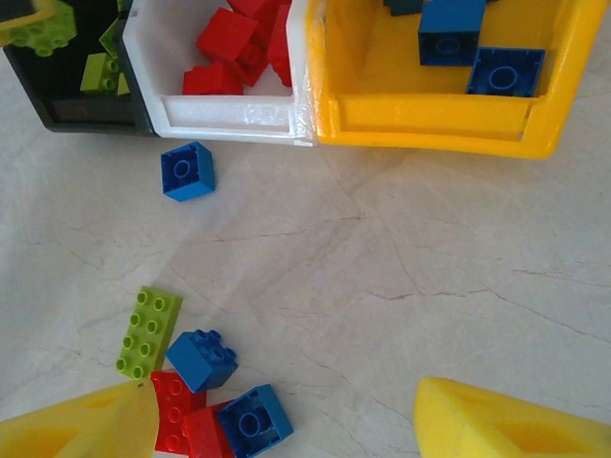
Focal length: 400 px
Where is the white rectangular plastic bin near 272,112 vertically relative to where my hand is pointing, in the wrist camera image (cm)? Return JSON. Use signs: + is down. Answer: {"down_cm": -3.9}
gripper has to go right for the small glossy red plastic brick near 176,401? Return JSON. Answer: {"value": false}
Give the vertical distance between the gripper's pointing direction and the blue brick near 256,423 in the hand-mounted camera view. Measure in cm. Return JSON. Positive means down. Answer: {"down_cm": 11.9}
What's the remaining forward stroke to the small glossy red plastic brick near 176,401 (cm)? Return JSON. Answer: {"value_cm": 11.4}
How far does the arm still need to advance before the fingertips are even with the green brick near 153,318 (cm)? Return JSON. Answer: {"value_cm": 16.2}
